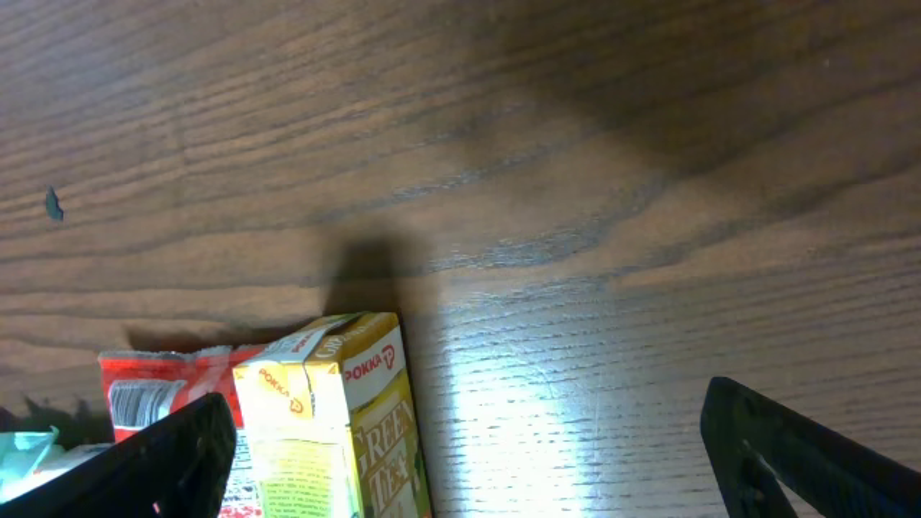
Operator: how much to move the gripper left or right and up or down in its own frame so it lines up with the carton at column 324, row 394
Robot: Move 4.0 cm to the left and 2.6 cm down.
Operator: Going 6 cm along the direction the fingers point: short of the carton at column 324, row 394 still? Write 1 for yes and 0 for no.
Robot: 0
